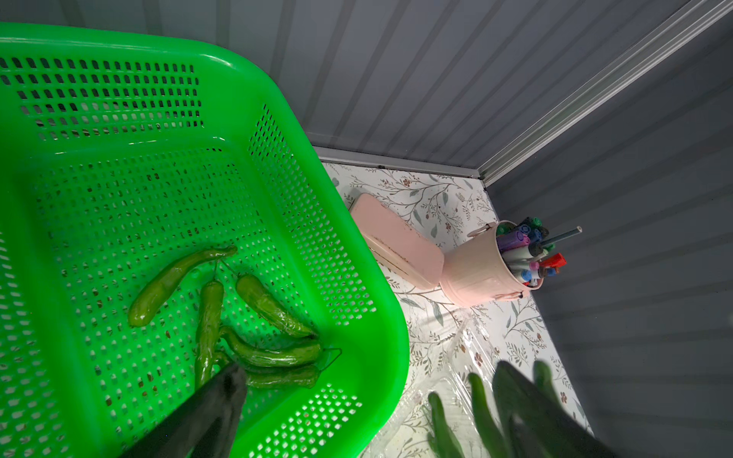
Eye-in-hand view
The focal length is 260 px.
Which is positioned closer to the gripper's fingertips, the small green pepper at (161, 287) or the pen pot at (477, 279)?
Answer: the small green pepper
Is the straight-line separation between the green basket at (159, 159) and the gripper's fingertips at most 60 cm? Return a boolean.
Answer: true
